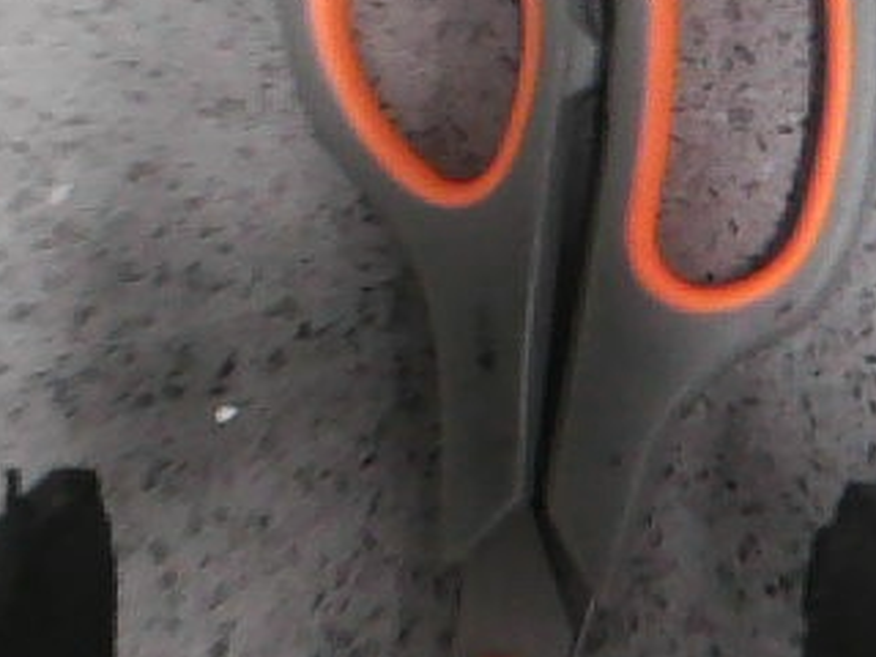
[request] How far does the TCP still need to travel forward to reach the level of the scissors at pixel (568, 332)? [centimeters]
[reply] 5.9 cm
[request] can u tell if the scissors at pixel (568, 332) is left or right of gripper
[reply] right
